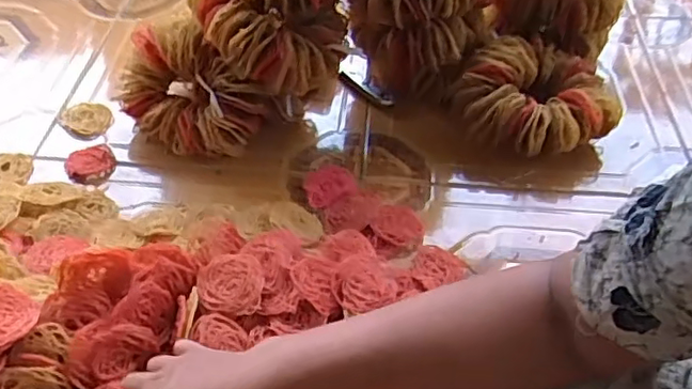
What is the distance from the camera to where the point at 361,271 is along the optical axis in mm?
638

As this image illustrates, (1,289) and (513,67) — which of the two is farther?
(513,67)

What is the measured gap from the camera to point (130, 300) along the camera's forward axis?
1.945ft

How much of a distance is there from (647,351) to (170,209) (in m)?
0.524

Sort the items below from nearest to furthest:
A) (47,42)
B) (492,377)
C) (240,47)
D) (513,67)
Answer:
1. (492,377)
2. (240,47)
3. (513,67)
4. (47,42)

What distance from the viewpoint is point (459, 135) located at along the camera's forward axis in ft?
2.638

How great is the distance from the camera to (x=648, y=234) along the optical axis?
1.165ft

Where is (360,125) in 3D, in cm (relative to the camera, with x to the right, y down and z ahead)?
(1.8, -8.8, 84.6)

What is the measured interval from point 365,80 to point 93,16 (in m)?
0.471

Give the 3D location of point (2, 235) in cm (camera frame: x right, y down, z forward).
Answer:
(-35.7, 4.3, 68.7)

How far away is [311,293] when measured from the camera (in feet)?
2.006

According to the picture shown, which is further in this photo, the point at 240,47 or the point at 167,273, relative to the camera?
the point at 240,47

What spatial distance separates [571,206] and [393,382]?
0.403m

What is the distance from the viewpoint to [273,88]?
732mm

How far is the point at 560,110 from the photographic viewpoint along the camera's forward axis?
746mm

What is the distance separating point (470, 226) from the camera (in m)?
0.759

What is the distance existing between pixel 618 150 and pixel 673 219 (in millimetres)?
520

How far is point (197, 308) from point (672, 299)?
0.398m

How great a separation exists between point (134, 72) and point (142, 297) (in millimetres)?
308

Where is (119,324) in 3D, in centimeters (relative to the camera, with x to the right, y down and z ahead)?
(-20.0, 11.5, 58.3)

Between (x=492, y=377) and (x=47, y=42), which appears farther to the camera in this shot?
(x=47, y=42)

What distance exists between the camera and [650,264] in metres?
0.353

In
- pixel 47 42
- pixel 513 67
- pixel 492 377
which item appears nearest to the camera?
pixel 492 377
